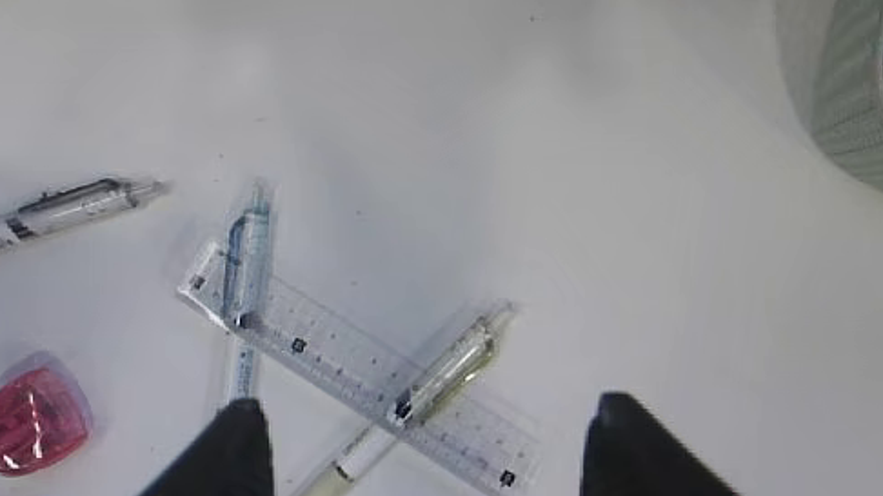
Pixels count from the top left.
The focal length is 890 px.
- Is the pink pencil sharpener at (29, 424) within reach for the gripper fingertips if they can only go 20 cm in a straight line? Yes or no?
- no
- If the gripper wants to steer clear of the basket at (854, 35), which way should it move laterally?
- left
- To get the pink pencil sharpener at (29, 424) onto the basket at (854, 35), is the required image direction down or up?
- up
